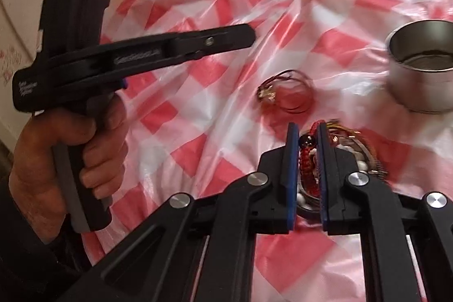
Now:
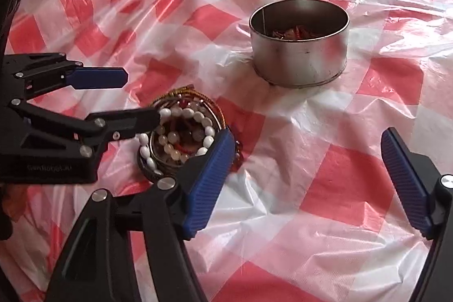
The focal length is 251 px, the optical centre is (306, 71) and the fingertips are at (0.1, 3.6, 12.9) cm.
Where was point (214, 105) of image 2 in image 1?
[362, 139]
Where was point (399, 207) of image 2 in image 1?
out of view
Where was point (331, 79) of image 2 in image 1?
out of view
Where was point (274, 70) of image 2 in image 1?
[413, 98]
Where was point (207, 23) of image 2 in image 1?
[337, 50]
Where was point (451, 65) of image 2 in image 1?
out of view
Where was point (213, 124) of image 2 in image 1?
[364, 158]
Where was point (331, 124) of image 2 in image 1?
out of view
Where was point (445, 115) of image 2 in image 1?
out of view
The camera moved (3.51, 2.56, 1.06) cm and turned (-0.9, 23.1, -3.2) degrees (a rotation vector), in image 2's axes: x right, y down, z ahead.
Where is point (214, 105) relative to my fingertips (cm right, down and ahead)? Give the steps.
Same point in image 1: (362, 139)
Lens distortion: too large to triangulate
Depth by eye ≈ 18.9 cm
Right of the camera ≈ -7.3 cm
Down from the camera ≈ 2.7 cm
Offset = (right, down, depth) - fingertips = (-7.3, 2.7, 18.9) - (0.1, 3.6, 12.9) = (-7.4, -0.9, 6.0) cm
Would closing now pinch that exact spot? no
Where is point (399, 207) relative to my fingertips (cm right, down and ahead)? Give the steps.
Same point in image 1: out of view, so can't triangulate
Depth by eye ≈ 14.2 cm
Right of the camera ≈ 6.2 cm
Down from the camera ≈ 9.1 cm
Offset = (right, down, depth) - fingertips = (6.2, 9.1, 14.2) - (0.1, 3.6, 12.9) = (6.1, 5.5, 1.3) cm
Would closing now pinch that exact spot? no
